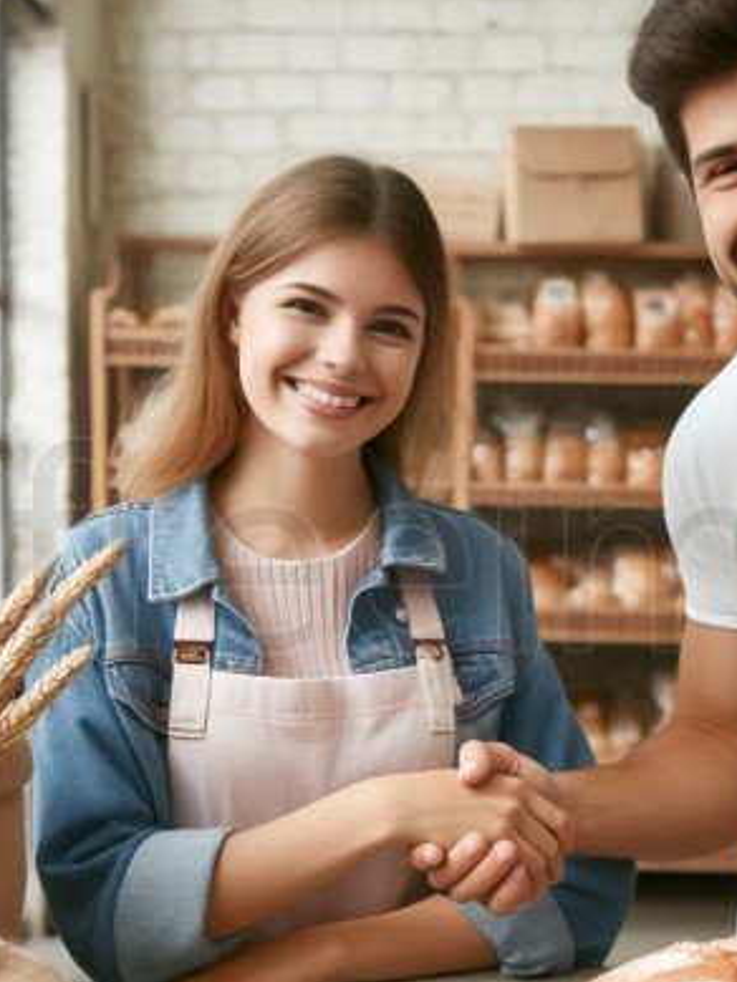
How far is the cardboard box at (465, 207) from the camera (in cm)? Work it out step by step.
Opposite edges: (424, 193), (500, 193)
Real span ≈ 22.0 cm
Span in the image = 500 − 424 = 76 px
Focal length ≈ 1560 px
Distance = focal length × real span ÷ span in the image = 1560 × 22.0 ÷ 76 = 451.6 cm
